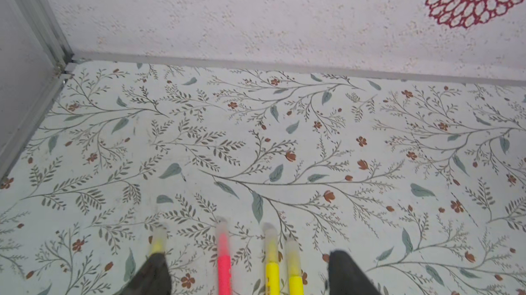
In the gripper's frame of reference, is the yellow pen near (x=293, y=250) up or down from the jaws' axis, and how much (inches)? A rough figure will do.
It's 8 inches down in the gripper's frame.

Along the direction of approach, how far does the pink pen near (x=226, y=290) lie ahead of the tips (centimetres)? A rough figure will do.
13 centimetres more.

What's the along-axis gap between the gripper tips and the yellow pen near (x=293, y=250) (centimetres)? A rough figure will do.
The yellow pen near (x=293, y=250): 17 centimetres.

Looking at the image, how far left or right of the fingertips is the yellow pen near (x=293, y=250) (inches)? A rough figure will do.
It comes to 2 inches right.

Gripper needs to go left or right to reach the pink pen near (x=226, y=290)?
Left, I think.

